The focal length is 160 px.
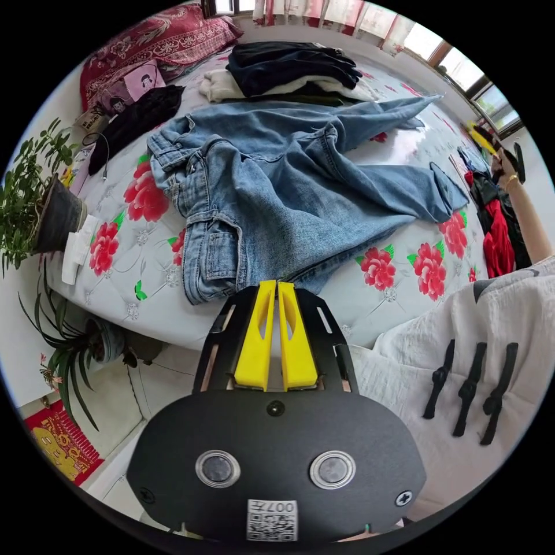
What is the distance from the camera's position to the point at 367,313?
28.2 centimetres

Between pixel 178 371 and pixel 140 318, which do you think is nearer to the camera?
pixel 140 318

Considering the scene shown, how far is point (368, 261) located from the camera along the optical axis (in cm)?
29.7

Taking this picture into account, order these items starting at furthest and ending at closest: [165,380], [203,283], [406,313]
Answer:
[165,380]
[406,313]
[203,283]

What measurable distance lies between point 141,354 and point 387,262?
1144mm

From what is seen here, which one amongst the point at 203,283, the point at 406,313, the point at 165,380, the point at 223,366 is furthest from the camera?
the point at 165,380

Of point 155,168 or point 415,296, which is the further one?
point 415,296

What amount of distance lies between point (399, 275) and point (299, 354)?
346 millimetres

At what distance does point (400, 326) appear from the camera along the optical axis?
284mm

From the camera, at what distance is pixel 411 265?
30.5cm

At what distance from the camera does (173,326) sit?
26.7cm

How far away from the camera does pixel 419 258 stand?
0.31m

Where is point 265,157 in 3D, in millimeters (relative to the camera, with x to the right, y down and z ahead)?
(-30, -263, 282)

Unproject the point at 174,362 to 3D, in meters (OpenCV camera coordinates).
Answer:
(-0.830, 0.629, 1.035)

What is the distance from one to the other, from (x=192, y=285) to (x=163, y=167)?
0.920ft

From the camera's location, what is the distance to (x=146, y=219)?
277 mm

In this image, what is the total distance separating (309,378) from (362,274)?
0.28m

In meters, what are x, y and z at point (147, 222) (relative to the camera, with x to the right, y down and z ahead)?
(-0.295, -0.134, 0.277)

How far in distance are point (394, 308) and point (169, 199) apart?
21.18 inches

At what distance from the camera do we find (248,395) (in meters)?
0.05

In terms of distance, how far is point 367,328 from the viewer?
0.28 metres

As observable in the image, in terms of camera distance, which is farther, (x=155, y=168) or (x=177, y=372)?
(x=177, y=372)

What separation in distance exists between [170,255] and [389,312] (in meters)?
0.46
